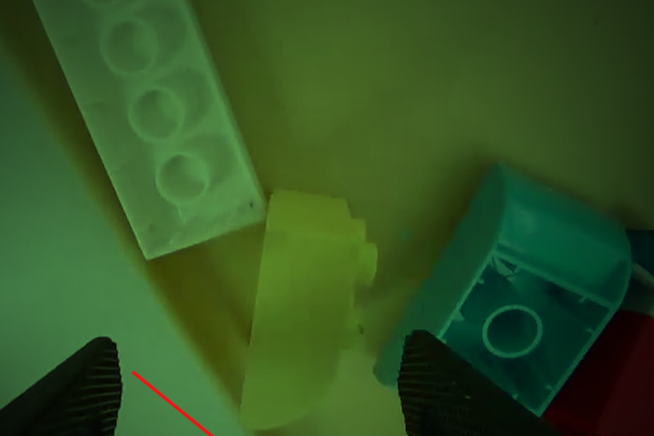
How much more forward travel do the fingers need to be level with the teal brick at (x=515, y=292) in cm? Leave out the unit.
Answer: 1.9
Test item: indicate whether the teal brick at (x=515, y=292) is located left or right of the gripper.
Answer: right
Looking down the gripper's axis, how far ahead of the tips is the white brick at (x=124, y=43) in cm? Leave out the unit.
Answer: 4.7
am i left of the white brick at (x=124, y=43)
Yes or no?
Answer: no
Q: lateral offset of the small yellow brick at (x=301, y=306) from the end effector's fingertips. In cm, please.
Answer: 0.9 to the right
